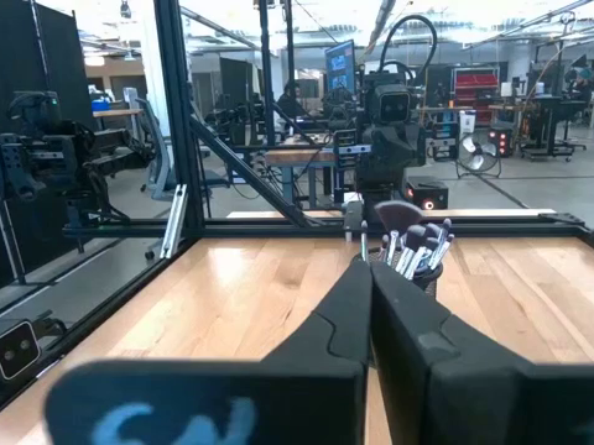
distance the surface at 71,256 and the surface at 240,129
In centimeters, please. 167.3 centimeters.
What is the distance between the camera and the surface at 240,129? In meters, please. 2.180 meters.
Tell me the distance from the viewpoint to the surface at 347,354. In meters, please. 0.061 meters.
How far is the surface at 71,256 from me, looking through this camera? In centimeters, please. 295.8 centimeters.
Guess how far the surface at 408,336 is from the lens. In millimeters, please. 69 millimeters.
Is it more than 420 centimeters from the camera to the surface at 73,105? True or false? False.
